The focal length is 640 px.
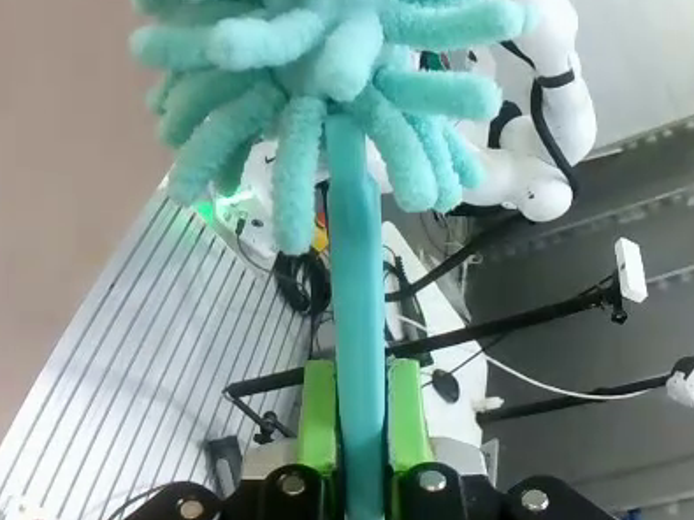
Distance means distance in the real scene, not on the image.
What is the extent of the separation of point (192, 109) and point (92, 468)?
85.1 centimetres

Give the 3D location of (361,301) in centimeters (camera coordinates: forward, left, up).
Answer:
(12.6, -0.3, -0.8)

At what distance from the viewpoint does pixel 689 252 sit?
10.809 ft

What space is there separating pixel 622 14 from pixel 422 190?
3500mm

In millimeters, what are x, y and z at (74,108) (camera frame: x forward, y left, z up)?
(759, 354, 194)

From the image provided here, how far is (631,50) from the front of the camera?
314.8 centimetres

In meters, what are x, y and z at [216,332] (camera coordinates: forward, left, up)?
(1.124, 0.233, -0.132)

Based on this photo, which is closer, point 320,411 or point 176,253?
point 320,411

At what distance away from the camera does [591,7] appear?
3061 millimetres

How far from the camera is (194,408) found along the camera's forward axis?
3.416 ft

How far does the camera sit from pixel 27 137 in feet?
2.249

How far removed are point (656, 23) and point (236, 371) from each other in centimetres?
301.9

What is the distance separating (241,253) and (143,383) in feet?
1.064

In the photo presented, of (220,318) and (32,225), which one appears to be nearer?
(32,225)

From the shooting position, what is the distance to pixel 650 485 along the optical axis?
99.32 inches

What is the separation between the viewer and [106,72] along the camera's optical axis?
2.680 feet

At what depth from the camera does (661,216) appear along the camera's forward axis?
140.96 inches

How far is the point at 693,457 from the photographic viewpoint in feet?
8.207

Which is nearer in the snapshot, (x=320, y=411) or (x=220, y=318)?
(x=320, y=411)

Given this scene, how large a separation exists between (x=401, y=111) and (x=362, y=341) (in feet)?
0.152

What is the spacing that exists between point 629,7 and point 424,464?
3524 mm

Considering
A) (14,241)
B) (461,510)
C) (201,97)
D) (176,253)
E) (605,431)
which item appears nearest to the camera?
(461,510)

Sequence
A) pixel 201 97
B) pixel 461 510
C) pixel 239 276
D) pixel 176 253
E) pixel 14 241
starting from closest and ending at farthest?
pixel 461 510 → pixel 201 97 → pixel 14 241 → pixel 176 253 → pixel 239 276
